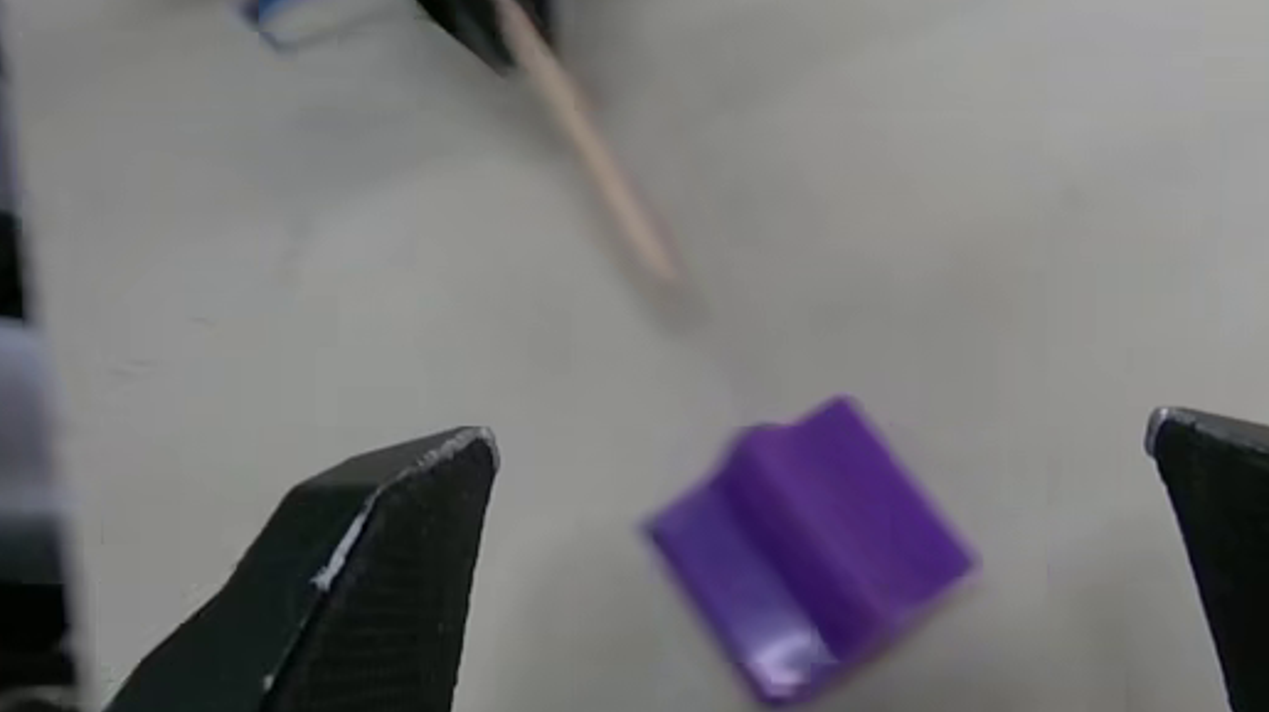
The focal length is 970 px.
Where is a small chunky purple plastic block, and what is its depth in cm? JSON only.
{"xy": [811, 548], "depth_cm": 11.5}
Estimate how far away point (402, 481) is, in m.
0.08
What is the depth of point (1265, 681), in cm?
8.0
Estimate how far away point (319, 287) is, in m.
0.17
